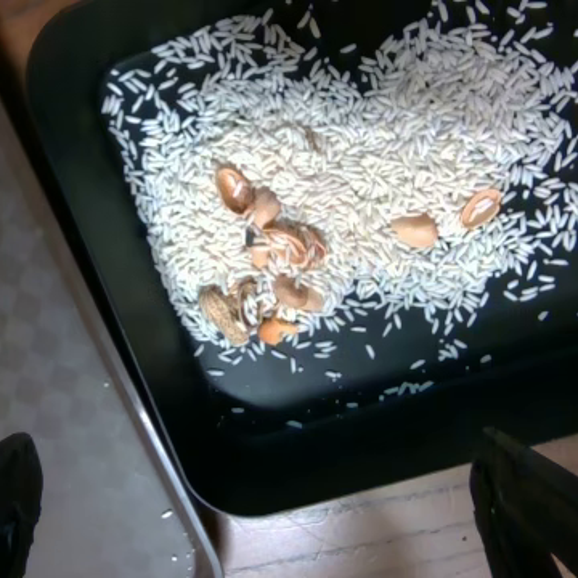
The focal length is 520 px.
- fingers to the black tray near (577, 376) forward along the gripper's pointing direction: 102 mm
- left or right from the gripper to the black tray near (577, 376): right
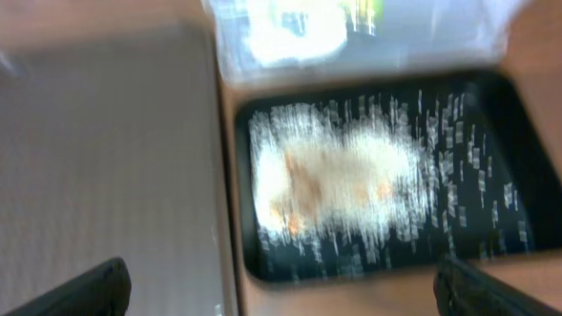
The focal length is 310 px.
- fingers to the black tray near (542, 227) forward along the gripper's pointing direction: 160 mm
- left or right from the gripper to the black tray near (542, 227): right
